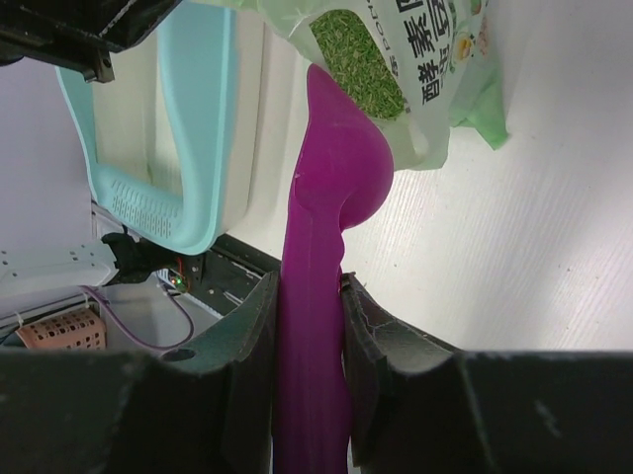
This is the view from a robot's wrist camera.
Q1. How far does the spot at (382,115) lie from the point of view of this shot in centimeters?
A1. 21.9

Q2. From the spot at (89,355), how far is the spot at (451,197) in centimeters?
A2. 43.9

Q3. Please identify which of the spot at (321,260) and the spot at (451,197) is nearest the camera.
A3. spot at (321,260)

